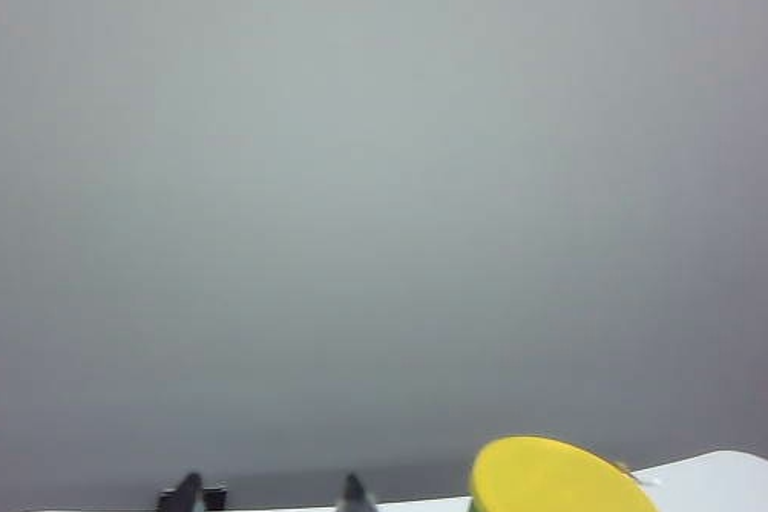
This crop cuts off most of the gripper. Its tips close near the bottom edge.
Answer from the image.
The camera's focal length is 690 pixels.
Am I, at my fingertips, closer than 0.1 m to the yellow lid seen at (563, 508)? No.
